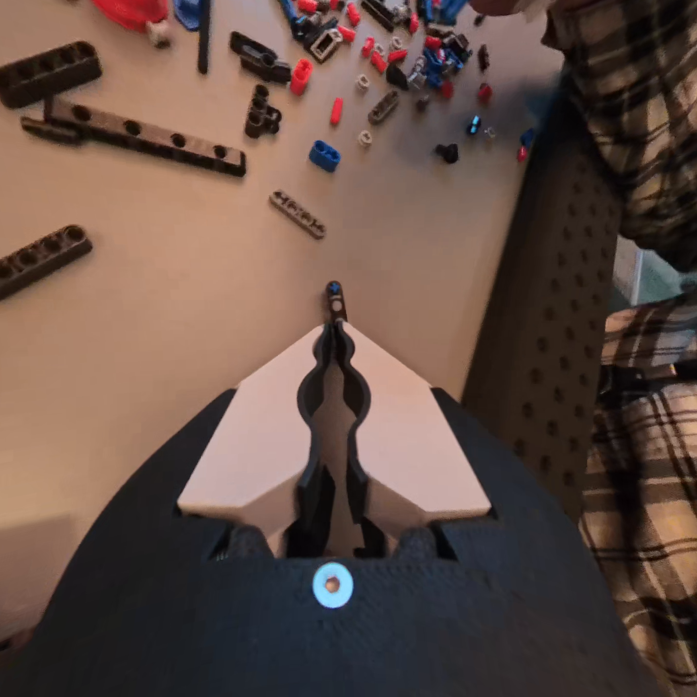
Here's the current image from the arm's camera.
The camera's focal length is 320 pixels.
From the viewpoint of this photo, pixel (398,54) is 0.207 m away.
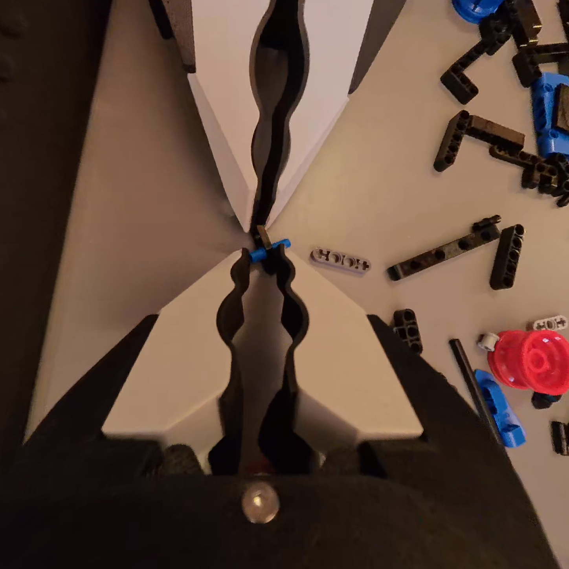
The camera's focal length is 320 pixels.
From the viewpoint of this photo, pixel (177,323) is 0.088 m away.
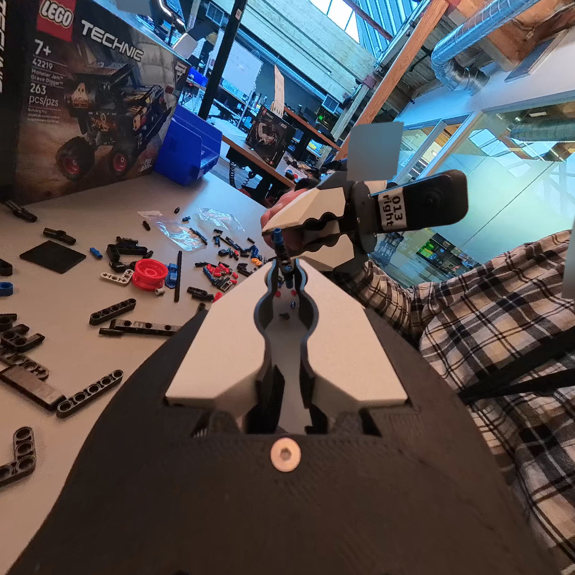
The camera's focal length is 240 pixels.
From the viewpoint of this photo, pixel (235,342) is 0.080 m away.
